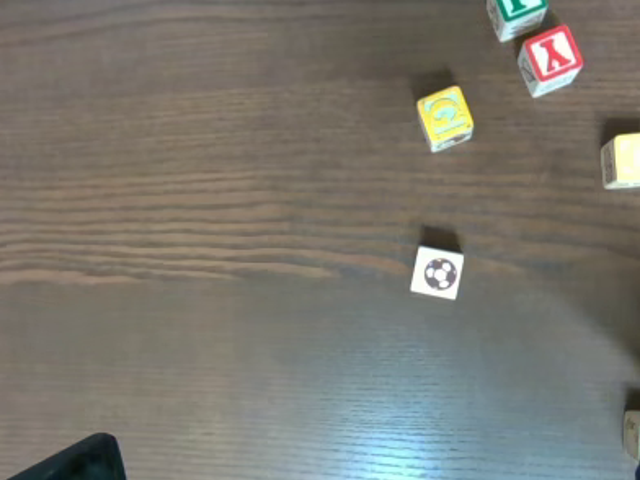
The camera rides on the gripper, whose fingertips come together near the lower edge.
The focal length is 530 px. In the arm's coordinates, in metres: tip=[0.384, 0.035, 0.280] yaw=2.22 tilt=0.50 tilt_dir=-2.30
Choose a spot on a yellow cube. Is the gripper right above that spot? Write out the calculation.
Yellow cube: pixel (446, 120)
Where the gripper would land: (416, 337)
Error right in the picture ≈ 0.020 m
Error up in the picture ≈ 0.147 m
Picture right, in the arm's axes = (cos(yaw), sin(yaw)) = (cos(2.22), sin(2.22)) = (-0.605, 0.797)
Picture up, in the arm's axes = (-sin(yaw), cos(yaw)) = (-0.797, -0.605)
Move = error right · picture right + error up · picture up = 0.020 · (-0.605, 0.797) + 0.147 · (-0.797, -0.605) = (-0.129, -0.073) m
Target = tip + move = (0.384, 0.035) + (-0.129, -0.073) = (0.255, -0.038) m
Distance to move = √((-0.129)² + (-0.073)²) = 0.148 m
Lined up (within 0.02 m)? 0.148 ≥ 0.02, so no
